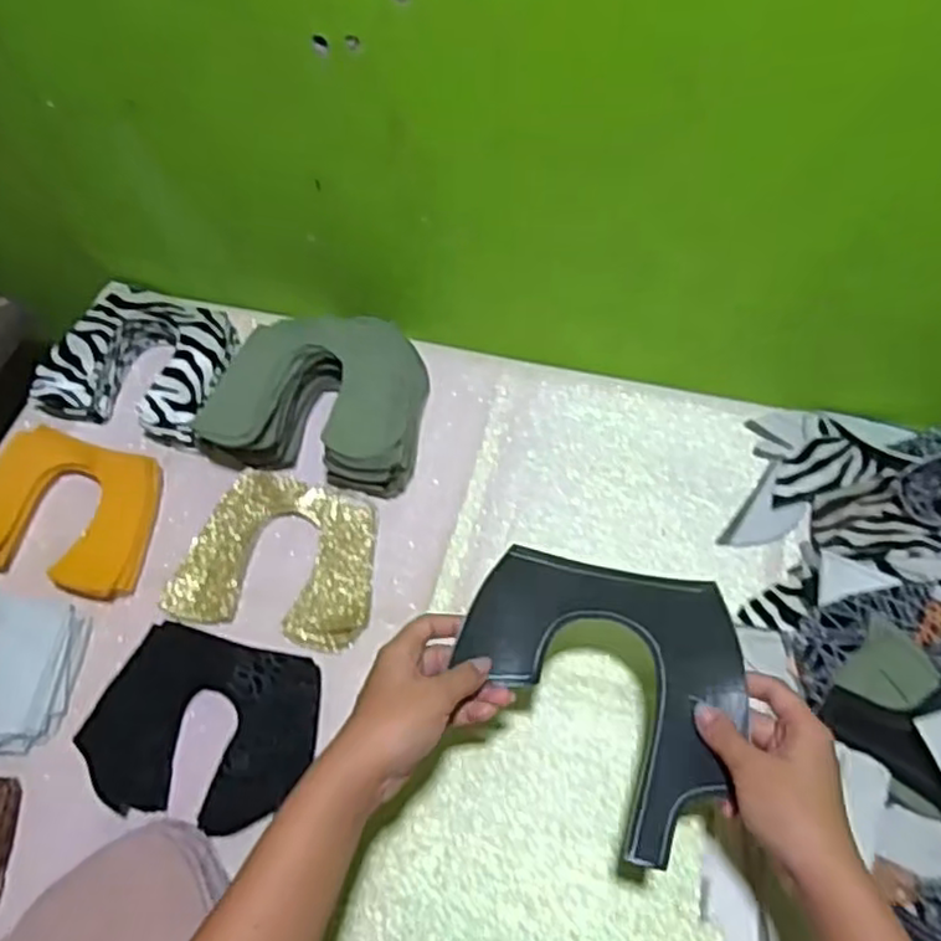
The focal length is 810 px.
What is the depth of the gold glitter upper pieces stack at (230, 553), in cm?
65.3
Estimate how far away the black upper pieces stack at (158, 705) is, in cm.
58.0
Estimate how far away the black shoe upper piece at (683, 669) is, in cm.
49.1
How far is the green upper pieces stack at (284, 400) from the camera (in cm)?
69.6
